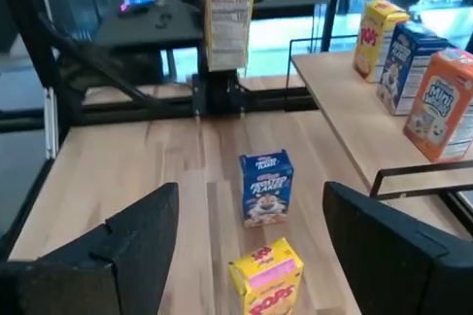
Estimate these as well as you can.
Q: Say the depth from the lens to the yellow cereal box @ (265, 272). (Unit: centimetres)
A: 32.3 centimetres.
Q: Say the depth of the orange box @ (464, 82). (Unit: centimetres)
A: 34.7 centimetres.
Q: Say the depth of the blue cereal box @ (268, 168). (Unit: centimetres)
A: 44.8 centimetres.
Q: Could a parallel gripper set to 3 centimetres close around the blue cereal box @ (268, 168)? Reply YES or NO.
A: NO.
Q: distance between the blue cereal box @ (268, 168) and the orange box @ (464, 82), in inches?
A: 9.9 inches.
